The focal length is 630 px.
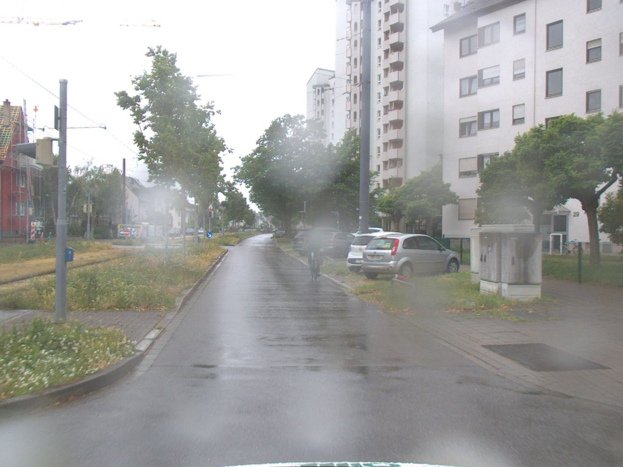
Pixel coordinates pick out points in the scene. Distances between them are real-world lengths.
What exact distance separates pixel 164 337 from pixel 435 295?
6473 millimetres

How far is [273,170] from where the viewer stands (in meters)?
74.1

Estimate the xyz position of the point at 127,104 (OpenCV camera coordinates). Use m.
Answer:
(-5.51, -3.69, 18.86)

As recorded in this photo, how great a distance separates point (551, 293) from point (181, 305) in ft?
26.3

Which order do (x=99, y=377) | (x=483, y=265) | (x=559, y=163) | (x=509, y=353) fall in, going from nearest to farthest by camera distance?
1. (x=99, y=377)
2. (x=509, y=353)
3. (x=483, y=265)
4. (x=559, y=163)

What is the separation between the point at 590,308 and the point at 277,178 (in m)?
63.7

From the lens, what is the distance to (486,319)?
10.9 metres

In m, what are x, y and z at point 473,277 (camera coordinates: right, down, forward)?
(4.48, 1.15, 17.39)

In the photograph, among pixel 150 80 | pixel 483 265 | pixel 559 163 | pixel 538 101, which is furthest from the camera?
pixel 538 101

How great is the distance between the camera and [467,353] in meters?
8.02

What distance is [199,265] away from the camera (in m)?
21.0

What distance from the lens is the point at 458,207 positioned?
148ft

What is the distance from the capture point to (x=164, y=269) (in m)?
17.7

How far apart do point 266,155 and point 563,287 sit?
61689 millimetres

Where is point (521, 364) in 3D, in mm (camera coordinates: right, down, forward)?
(2496, 1480, 7445)

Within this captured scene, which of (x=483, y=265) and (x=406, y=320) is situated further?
(x=483, y=265)

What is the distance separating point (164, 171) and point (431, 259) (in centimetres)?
898

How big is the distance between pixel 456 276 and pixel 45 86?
14.5m

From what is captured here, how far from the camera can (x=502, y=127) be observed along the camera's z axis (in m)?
40.8

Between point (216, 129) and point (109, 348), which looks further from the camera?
point (216, 129)

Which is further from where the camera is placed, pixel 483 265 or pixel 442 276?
pixel 442 276

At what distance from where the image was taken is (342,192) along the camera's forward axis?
75241 mm

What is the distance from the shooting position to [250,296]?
14.2 m
